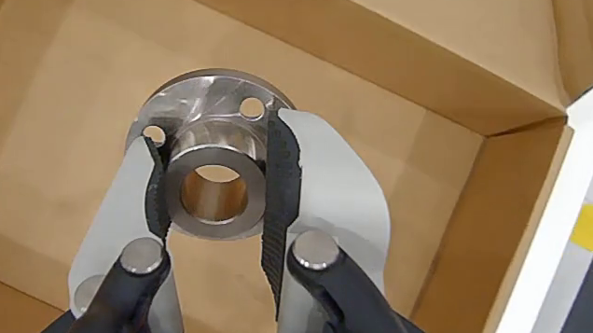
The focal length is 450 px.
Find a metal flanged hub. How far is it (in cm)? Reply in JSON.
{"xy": [207, 118], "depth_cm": 13.2}
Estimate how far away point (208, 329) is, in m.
0.269
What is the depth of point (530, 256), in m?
0.278
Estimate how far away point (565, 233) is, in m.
0.280
